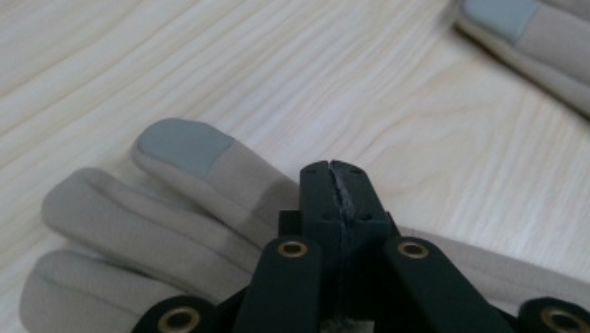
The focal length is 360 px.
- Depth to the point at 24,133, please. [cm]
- ~12 cm
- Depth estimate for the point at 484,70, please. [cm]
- ~15 cm
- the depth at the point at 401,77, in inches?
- ~6 in
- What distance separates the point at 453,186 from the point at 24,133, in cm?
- ~15 cm
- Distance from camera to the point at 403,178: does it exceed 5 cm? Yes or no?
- yes
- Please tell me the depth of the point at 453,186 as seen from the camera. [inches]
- ~5 in
